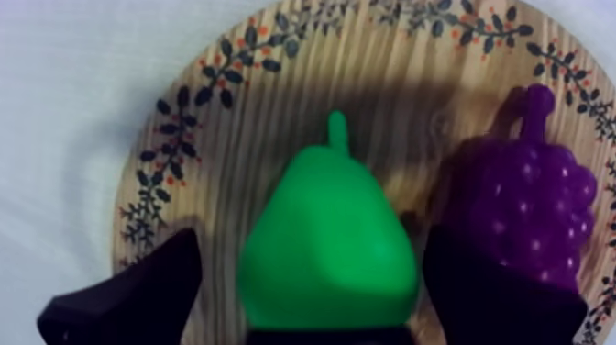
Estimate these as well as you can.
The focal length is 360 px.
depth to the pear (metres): 0.110
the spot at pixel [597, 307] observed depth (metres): 0.167
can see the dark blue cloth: nope
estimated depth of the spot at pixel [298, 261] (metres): 0.110
